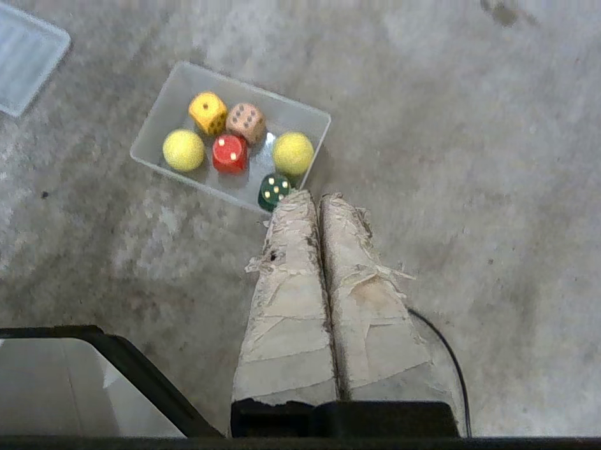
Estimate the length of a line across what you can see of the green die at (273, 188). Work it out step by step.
True span ≈ 5.8 cm
Endpoints: (259, 204), (285, 177)
Apparent span = √((285 − 259)² + (204 − 177)²) = 37 px
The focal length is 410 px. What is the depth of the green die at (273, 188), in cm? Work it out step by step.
Depth = focal length × true span ÷ apparent span = 410 × 5.8 ÷ 37 = 64.3 cm
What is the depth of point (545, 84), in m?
0.69
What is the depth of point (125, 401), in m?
0.38
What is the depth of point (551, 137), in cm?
66.6
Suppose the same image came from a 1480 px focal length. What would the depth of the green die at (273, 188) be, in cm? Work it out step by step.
Depth = focal length × true span ÷ apparent span = 1480 × 5.8 ÷ 37 = 232.0 cm
